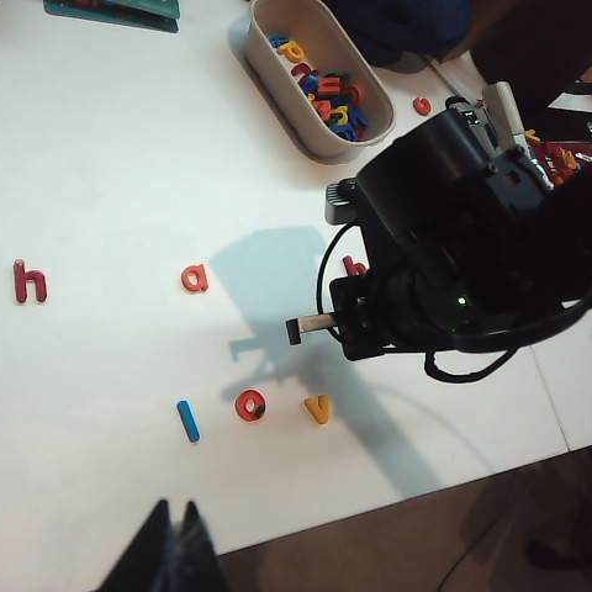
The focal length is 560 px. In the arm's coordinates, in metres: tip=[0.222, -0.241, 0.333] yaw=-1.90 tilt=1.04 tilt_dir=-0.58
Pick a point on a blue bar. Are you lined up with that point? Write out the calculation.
Blue bar: at (183, 406)
Spot straight below the gripper: (15, 567)
Gap right in the picture ≈ 0.098 m
Gap up in the picture ≈ 0.113 m
Picture right, in the arm's axes = (cos(yaw), sin(yaw)) = (cos(-1.90), sin(-1.90)) = (-0.323, -0.946)
Picture up, in the arm's axes = (-sin(yaw), cos(yaw)) = (0.946, -0.323)
Move = gap right · picture right + gap up · picture up = 0.098 · (-0.323, -0.946) + 0.113 · (0.946, -0.323) = (0.075, -0.129) m
Goal = tip + move = (0.222, -0.241) + (0.075, -0.129) = (0.297, -0.370) m
Length of the move = √(0.075² + (-0.129)²) = 0.149 m
Lined up (within 0.02 m)? 0.149 ≥ 0.02, so no
